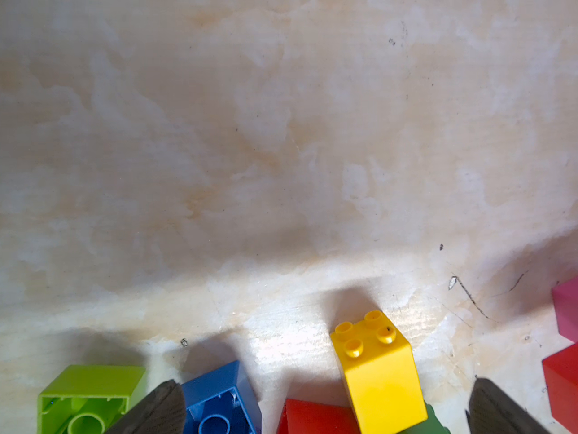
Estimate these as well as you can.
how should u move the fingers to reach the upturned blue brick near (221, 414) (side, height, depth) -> 1.7 inches left, 1.5 inches down and 0.8 inches forward
